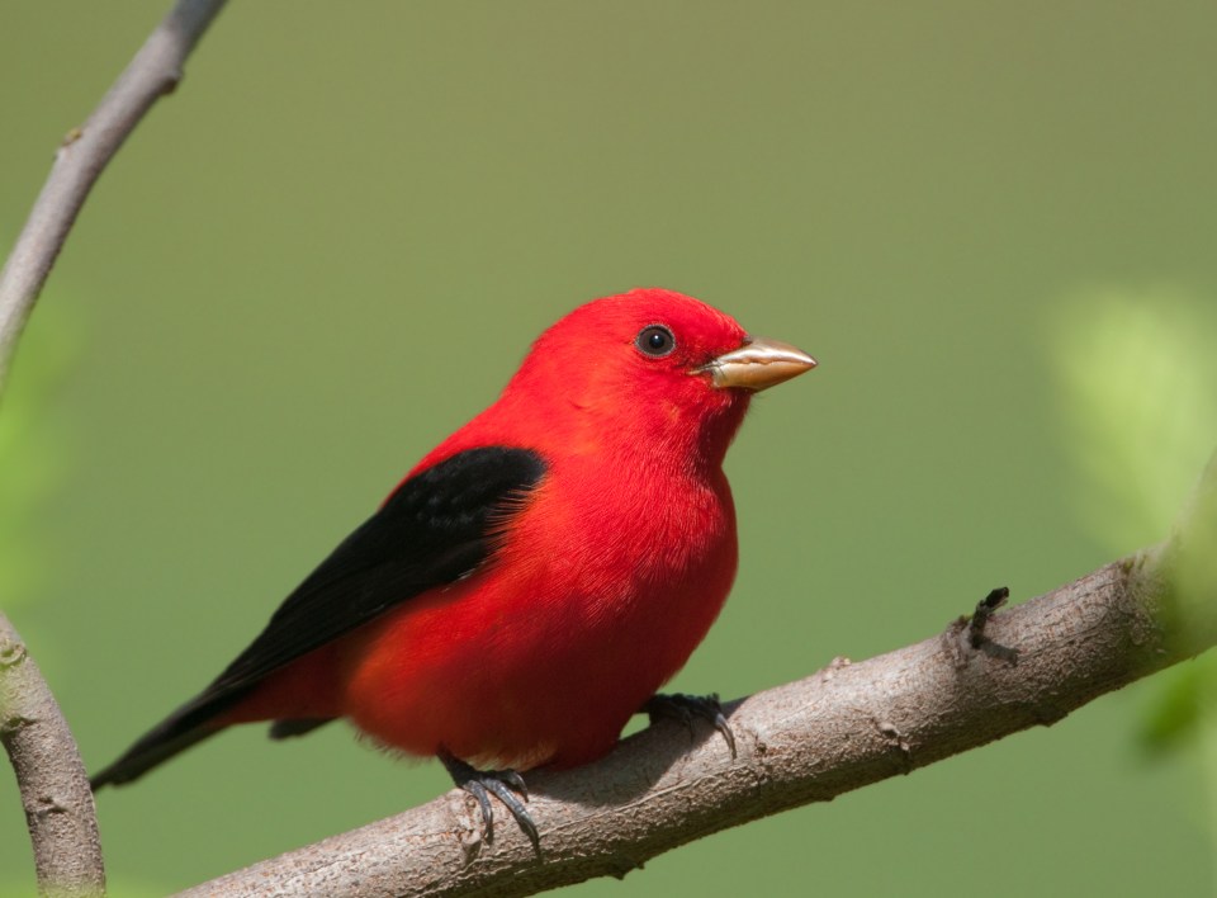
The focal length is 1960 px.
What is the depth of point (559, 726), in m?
0.33
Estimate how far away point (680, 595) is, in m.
0.34
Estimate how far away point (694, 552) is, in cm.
33.9
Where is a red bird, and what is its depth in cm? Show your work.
Position in the image: (524, 563)
Edge pixels: (98, 787), (782, 345)
Apparent size = √((782 - 98)² + (787 - 345)²) = 814 px
True size ≈ 14.5 cm
Depth = focal length × true size / apparent size = 1960 × 14.5 / 814 = 34.9 cm
